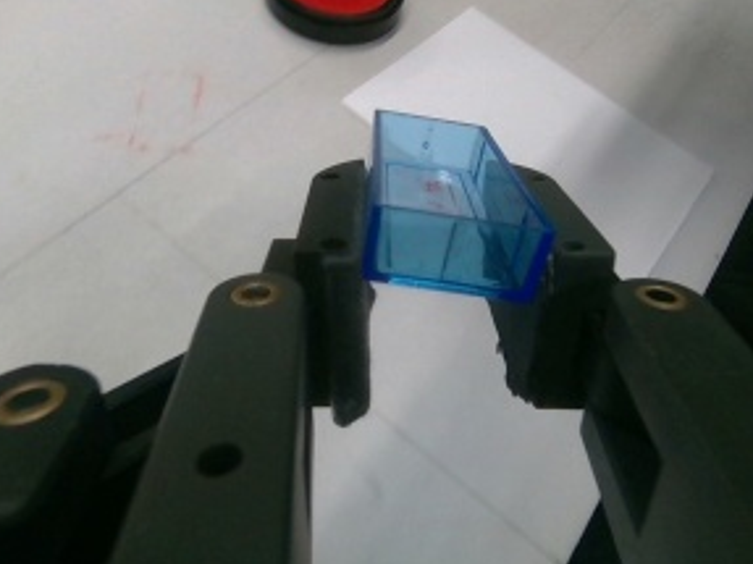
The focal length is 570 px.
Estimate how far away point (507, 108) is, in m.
0.27
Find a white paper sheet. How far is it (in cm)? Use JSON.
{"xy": [476, 77], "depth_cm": 27.6}
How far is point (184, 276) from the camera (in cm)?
20.1
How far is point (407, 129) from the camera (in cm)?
12.2
